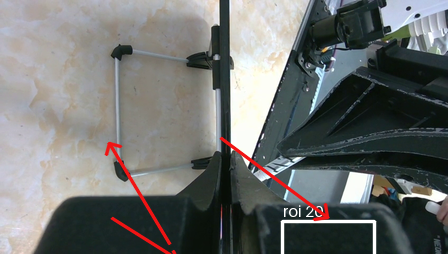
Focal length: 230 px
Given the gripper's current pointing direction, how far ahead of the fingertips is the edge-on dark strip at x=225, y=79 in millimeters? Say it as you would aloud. twenty-three millimetres
